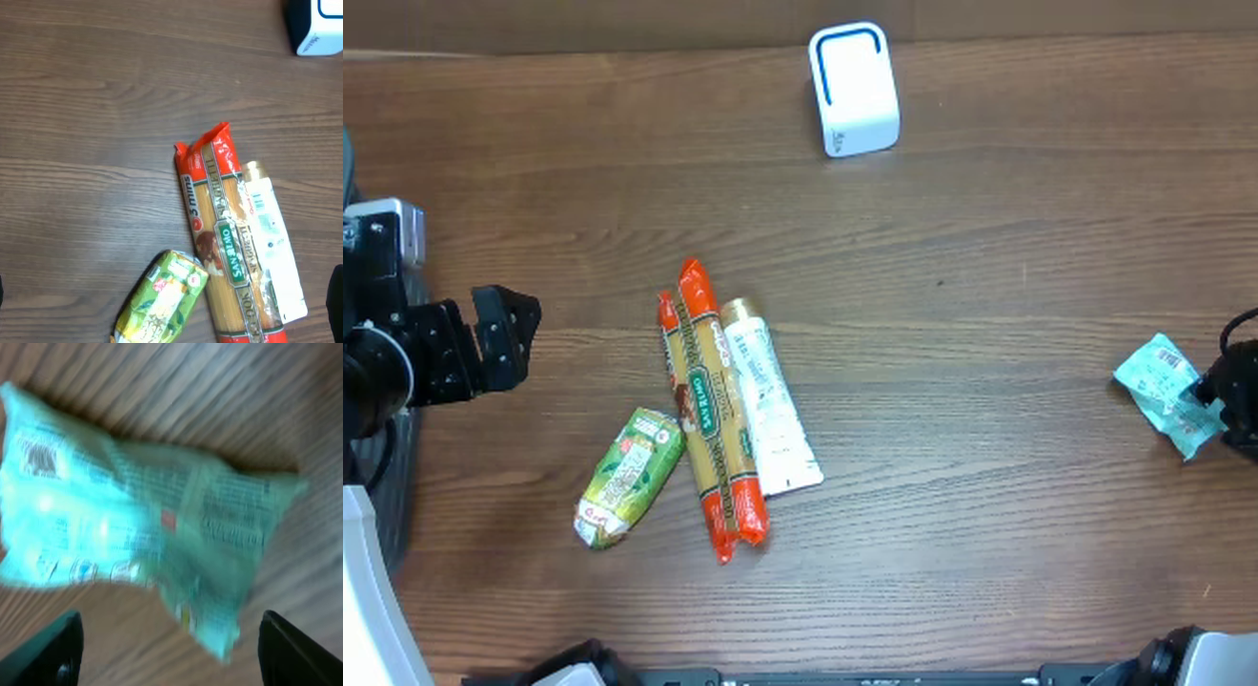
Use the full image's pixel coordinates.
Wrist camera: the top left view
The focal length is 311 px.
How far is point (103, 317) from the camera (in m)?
0.37
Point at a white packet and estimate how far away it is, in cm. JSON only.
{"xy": [273, 248], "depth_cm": 39.0}
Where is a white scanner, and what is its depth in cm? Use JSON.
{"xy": [325, 24], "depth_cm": 45.6}
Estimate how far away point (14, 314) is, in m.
0.35
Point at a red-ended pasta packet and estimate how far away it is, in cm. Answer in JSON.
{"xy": [225, 238], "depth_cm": 36.9}
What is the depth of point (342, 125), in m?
0.49
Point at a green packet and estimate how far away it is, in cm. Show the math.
Location: (168, 291)
Edge pixels: (132, 289), (188, 319)
Apparent span = sqrt((188 - 132)^2 + (319 - 289)^2) = 64 px
Real span: about 7.2 cm
Distance = focal length * real span / apparent span = 311 * 7.2 / 64 = 35.0 cm
